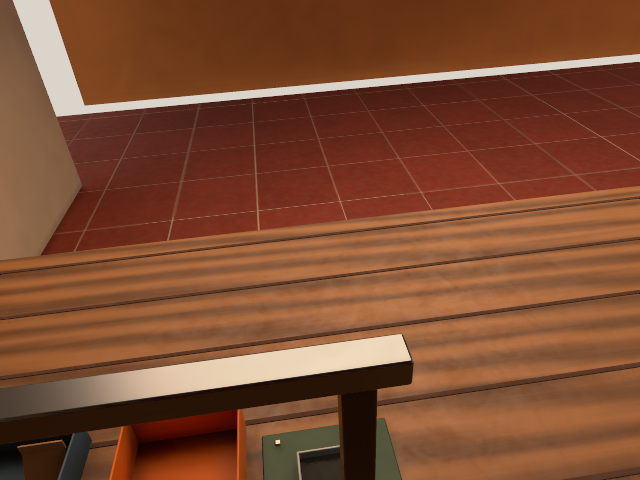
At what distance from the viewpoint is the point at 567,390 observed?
2.118 feet

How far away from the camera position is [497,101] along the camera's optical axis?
401.9 centimetres

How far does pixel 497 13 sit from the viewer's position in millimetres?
4555

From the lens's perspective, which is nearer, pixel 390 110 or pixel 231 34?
pixel 390 110

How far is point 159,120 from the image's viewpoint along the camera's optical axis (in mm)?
4073

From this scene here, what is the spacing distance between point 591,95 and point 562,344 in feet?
13.331

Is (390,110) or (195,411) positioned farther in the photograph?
(390,110)

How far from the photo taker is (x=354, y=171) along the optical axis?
3080 mm

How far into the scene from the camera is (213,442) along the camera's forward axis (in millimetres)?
606

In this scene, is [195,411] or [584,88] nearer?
[195,411]

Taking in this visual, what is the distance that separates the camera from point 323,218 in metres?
2.626

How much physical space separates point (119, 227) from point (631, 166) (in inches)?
120.83

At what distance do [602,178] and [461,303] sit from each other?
8.319ft

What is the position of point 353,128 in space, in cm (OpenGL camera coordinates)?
(25.9, 86.2, -369.0)

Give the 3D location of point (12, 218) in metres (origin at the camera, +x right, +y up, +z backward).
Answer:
(-1.452, 0.101, -2.254)

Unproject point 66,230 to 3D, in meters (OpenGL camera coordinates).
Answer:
(-1.415, 0.053, -2.665)

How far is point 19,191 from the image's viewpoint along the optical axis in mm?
2344

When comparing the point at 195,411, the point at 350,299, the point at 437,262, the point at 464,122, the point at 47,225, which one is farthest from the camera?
the point at 464,122

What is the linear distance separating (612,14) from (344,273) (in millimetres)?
5282

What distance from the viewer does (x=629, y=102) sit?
3837 mm

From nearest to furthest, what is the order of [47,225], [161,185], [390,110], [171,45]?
[47,225], [161,185], [390,110], [171,45]

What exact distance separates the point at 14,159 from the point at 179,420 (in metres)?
2.267

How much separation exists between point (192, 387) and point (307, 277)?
617 mm
